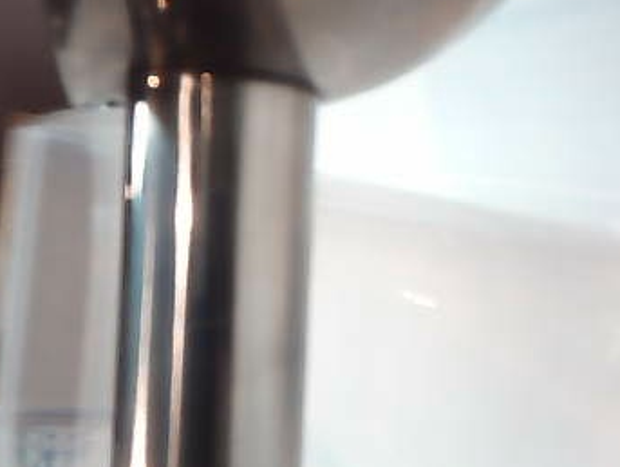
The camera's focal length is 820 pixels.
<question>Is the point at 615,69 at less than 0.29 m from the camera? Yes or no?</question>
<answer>Yes</answer>
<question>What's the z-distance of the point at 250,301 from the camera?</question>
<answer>Approximately 8.1 cm.</answer>
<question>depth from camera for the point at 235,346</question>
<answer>The depth is 8.0 cm.</answer>
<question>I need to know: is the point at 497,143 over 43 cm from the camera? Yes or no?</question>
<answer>No</answer>
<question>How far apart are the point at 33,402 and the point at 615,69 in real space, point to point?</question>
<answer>Roughly 25.0 cm in a straight line.</answer>
